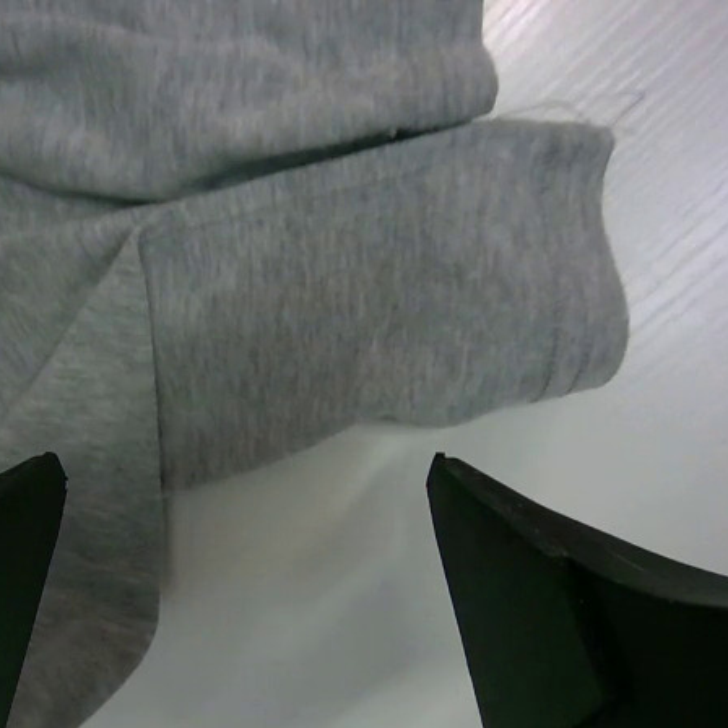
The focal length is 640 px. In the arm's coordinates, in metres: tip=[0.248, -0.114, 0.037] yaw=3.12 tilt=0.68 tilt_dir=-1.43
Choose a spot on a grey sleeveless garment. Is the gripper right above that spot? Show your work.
Grey sleeveless garment: pixel (234, 244)
Spot straight below the gripper: (259, 440)
Offset right in the picture ≈ -0.004 m
Offset up in the picture ≈ 0.052 m
Picture right, in the arm's axes = (cos(yaw), sin(yaw)) = (cos(3.12), sin(3.12)) = (-1.000, 0.022)
Picture up, in the arm's axes = (-sin(yaw), cos(yaw)) = (-0.022, -1.000)
Move = offset right × picture right + offset up × picture up = -0.004 × (-1.000, 0.022) + 0.052 × (-0.022, -1.000) = (0.003, -0.052) m
Target = tip + move = (0.248, -0.114) + (0.003, -0.052) = (0.251, -0.166) m
Distance to move = √(0.003² + (-0.052)²) = 0.052 m
Lined up (within 0.02 m)? 0.052 ≥ 0.02, so no
